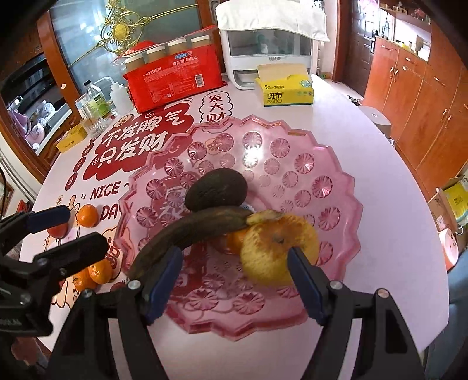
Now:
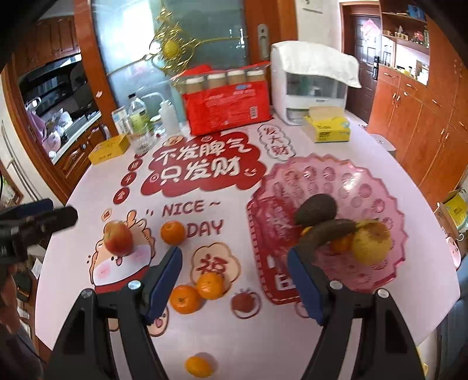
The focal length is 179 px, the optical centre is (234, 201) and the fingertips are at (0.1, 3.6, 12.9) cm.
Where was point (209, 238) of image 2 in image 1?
[114, 221]
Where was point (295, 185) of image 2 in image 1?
[202, 158]
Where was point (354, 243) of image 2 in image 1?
[240, 247]
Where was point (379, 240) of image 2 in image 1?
[277, 252]
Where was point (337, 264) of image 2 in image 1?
[231, 270]
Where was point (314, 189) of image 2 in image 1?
[229, 163]
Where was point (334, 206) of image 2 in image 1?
[243, 186]
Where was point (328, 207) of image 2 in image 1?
[219, 188]
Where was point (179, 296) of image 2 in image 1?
[76, 276]
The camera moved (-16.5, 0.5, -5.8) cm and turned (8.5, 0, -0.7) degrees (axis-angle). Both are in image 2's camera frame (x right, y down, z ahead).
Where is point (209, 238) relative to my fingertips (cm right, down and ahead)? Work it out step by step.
Match in image 1: (114, 221)
Lens distortion: too large to triangulate
Estimated depth: about 31.0 cm
Right of the camera = (x - centre x) * depth / focal length = (209 - 234) * 31.0 / 179 = -4.3 cm
Down from the camera = (y - centre y) * depth / focal length = (238 - 201) * 31.0 / 179 = 6.4 cm
From the fingertips = (right, down, depth) - fingertips = (-4.3, 6.4, 31.0) - (0.1, 3.6, 12.9) = (-4.4, 2.8, 18.1) cm
Between the fingers? no
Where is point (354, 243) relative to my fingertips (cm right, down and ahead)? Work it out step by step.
Match in image 1: (240, 247)
Lens distortion: too large to triangulate
Estimated depth: about 20.7 cm
Right of the camera: about 17.1 cm
Down from the camera: about 5.9 cm
From the fingertips = (right, down, depth) - fingertips = (17.1, 5.9, 20.7) - (0.1, 3.6, 12.9) = (17.0, 2.3, 7.8) cm
Between the fingers? no
